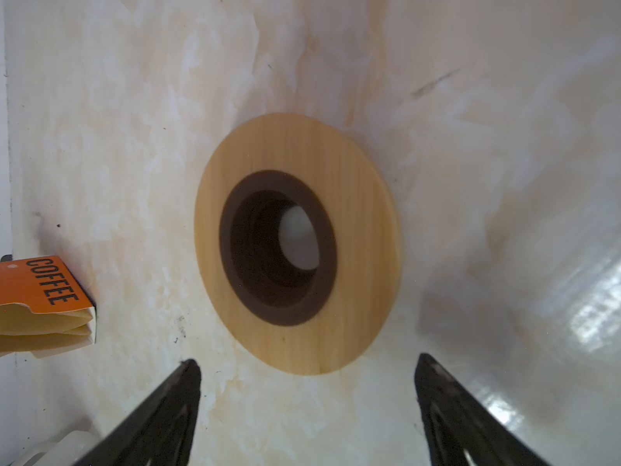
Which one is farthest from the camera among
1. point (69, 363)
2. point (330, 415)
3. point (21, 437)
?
point (21, 437)

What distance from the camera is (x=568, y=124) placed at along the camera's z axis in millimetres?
76

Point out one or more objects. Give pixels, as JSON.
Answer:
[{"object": "wooden ring", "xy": [295, 161]}]

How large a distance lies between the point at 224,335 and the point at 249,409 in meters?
0.046

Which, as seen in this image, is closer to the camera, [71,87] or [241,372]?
[241,372]

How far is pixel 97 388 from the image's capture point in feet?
1.007

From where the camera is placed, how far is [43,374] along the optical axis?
0.428m

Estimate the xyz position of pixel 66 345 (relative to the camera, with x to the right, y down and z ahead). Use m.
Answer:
(-0.255, 0.110, 0.274)

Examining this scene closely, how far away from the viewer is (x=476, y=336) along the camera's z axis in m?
0.098

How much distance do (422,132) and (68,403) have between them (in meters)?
0.543

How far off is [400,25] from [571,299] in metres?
0.103

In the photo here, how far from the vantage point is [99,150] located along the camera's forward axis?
223mm

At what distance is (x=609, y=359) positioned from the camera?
0.267 ft

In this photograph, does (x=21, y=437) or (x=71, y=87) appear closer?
(x=71, y=87)

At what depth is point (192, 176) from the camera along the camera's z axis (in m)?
0.165

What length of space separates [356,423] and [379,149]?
121 millimetres

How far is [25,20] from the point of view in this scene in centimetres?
27.0

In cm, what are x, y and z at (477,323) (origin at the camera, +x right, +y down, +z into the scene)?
(6.1, 3.1, 9.7)
